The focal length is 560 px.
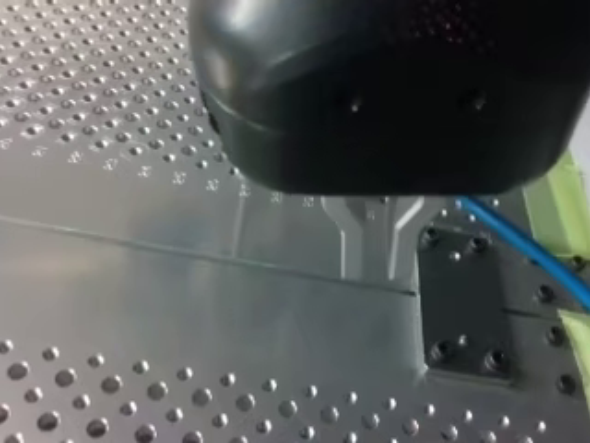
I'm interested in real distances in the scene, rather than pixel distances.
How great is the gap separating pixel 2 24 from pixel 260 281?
0.273 meters

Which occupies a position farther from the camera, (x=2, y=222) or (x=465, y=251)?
(x=465, y=251)

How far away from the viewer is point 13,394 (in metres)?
0.247

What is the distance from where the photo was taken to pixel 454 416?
27.3 cm

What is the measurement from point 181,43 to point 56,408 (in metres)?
0.289

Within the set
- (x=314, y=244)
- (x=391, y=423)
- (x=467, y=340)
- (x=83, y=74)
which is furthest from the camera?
(x=83, y=74)

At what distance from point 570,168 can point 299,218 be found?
0.230 metres

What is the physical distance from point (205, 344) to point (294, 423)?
0.058 meters

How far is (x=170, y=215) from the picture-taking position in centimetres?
32.6

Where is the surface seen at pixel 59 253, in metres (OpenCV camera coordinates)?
(-0.120, 0.017, 0.297)

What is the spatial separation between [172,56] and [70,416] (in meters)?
0.273

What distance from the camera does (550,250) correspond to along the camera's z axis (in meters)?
0.362

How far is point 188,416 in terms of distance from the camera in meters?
0.252

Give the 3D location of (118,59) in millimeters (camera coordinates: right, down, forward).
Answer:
(-124, -114, 411)

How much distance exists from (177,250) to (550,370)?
216 mm

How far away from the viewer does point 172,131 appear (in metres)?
0.372

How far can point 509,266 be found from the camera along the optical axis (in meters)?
0.346

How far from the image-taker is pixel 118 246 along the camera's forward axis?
0.306 meters

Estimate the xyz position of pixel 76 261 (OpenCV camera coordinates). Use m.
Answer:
(-0.111, 0.020, 0.296)

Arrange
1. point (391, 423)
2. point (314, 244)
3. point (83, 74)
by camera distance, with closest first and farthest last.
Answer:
point (391, 423)
point (314, 244)
point (83, 74)

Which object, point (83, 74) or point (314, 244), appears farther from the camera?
point (83, 74)

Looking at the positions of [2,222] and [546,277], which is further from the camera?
[546,277]

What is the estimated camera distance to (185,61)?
0.423 meters
